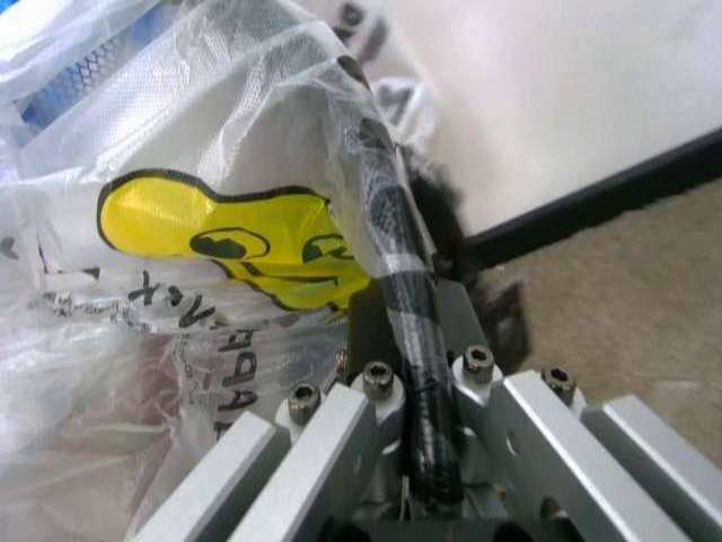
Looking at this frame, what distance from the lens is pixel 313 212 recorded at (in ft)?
0.359

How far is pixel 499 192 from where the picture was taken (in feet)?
1.444

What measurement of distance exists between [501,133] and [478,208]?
0.261 ft

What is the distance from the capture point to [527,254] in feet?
1.583

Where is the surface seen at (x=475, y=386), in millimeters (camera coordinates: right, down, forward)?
(28, 20, 87)

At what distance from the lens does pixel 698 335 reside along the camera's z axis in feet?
1.135

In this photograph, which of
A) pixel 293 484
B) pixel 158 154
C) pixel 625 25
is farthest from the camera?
pixel 625 25

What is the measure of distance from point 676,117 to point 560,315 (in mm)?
189

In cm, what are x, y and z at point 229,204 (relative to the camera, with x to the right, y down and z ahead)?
(-3.4, -1.4, 9.8)

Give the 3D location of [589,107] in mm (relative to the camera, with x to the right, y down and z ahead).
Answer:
(240, -128, 373)

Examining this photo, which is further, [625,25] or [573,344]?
[573,344]

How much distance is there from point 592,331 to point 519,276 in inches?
4.01

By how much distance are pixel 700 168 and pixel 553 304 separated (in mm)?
184

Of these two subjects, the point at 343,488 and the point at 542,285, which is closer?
the point at 343,488

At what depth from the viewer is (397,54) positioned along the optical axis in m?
0.347

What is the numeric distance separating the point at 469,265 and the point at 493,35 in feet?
0.761

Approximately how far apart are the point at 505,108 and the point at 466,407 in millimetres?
356

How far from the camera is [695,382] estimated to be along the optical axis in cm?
33.1

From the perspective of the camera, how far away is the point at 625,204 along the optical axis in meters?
0.428

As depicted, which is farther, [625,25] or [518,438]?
[625,25]

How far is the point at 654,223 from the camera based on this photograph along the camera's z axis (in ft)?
1.355

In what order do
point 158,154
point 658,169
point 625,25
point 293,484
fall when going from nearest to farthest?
1. point 293,484
2. point 158,154
3. point 625,25
4. point 658,169

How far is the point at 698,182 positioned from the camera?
40.1 centimetres
